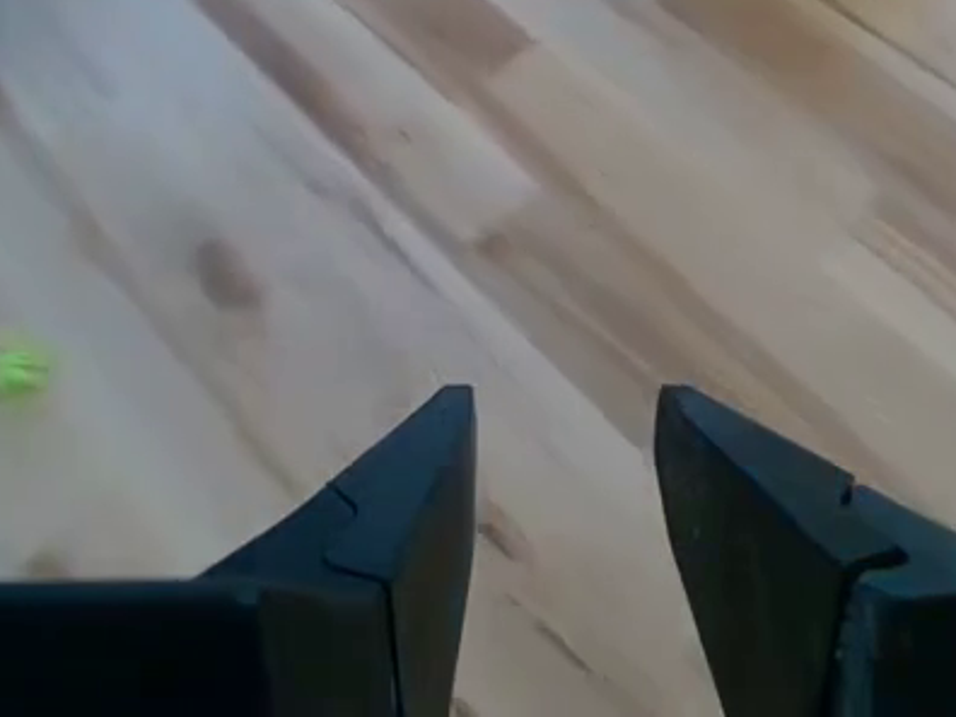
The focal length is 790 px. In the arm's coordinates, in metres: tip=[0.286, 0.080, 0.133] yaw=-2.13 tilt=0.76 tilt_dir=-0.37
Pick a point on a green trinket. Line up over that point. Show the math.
Green trinket: at (15, 365)
Spot straight below the gripper: (621, 517)
Offset right in the image ≈ -0.218 m
Offset up in the image ≈ 0.056 m
Image right, in the arm's axes = (cos(yaw), sin(yaw)) = (cos(-2.13), sin(-2.13)) = (-0.531, -0.848)
Image up, in the arm's axes = (-sin(yaw), cos(yaw)) = (0.848, -0.531)
Move = offset right × image right + offset up × image up = -0.218 × (-0.531, -0.848) + 0.056 × (0.848, -0.531) = (0.163, 0.155) m
New position = tip + move = (0.286, 0.080) + (0.163, 0.155) = (0.449, 0.235) m
Distance to move = √(0.163² + 0.155²) = 0.225 m
Lined up before the move (within 0.02 m)? 0.225 ≥ 0.02, so no
